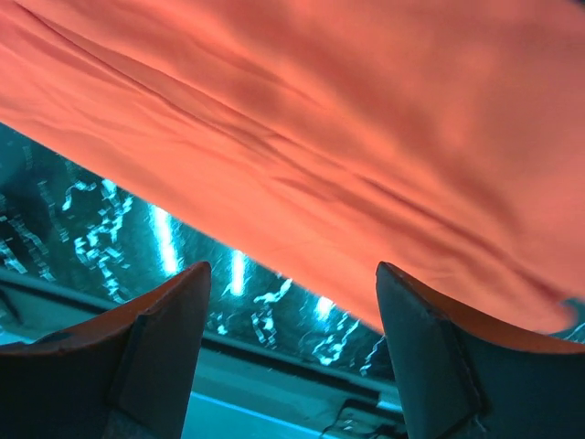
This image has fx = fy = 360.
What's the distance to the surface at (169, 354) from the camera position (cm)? 10.2cm
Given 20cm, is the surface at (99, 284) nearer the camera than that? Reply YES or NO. NO
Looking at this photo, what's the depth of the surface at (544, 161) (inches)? 6.8in
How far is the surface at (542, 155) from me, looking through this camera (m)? 0.172m
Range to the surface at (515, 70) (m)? 0.152m
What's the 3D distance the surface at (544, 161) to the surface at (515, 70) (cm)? 4.9cm
